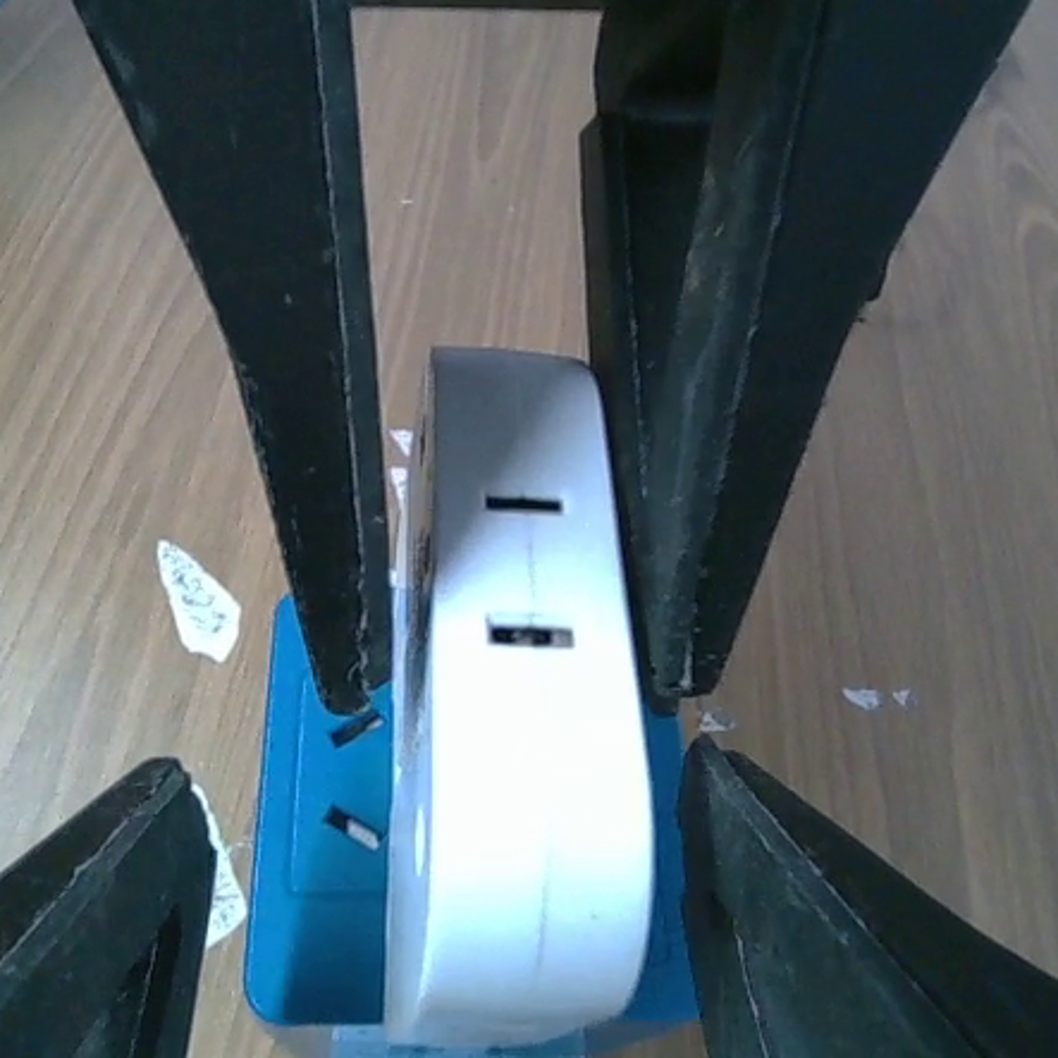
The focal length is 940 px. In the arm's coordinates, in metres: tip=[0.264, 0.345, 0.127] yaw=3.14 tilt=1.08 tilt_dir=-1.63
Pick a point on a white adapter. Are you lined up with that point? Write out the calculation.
White adapter: pixel (519, 813)
Where the gripper would land if lowered vertically: (445, 809)
Offset right in the picture ≈ 0.004 m
Offset up in the picture ≈ -0.008 m
Picture right, in the arm's axes = (cos(yaw), sin(yaw)) = (cos(3.14), sin(3.14)) = (-1.000, 0.002)
Picture up, in the arm's axes = (-sin(yaw), cos(yaw)) = (-0.002, -1.000)
Move = offset right · picture right + offset up · picture up = 0.004 · (-1.000, 0.002) + (-0.008) · (-0.002, -1.000) = (-0.004, 0.008) m
Target = tip + move = (0.264, 0.345) + (-0.004, 0.008) = (0.260, 0.353) m
Length of the move = √((-0.004)² + 0.008²) = 0.009 m
Lined up (within 0.02 m)? 0.009 < 0.02, so yes
